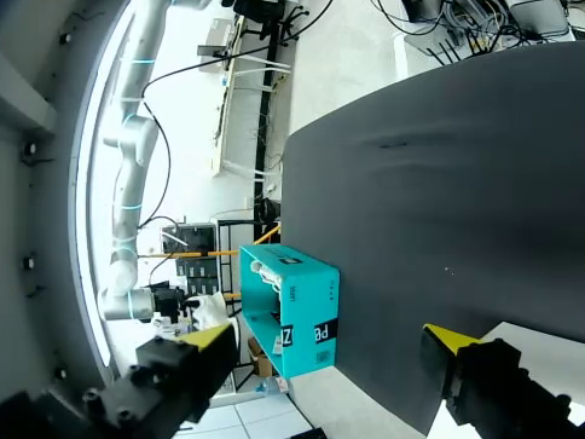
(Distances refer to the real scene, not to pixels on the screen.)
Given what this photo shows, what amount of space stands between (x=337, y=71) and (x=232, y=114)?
1884 mm

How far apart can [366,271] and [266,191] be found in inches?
116.40

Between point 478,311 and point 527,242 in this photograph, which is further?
point 478,311

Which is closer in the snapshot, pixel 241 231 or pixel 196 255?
pixel 196 255

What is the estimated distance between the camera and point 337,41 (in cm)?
191.2

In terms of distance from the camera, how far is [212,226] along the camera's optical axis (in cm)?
288.9

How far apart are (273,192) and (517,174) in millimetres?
2989

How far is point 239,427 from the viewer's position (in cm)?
229.3

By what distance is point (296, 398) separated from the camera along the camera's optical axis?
273.1 centimetres

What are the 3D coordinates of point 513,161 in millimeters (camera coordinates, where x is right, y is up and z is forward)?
(287, 86, 237)

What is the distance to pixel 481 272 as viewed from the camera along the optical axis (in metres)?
0.28

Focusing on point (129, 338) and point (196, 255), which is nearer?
point (196, 255)

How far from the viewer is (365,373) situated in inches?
20.02

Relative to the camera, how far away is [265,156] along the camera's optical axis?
11.577ft

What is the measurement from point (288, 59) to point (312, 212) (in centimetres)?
301.4

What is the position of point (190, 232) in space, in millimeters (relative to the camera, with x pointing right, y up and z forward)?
(-1190, -136, 2789)

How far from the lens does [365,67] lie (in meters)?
1.60
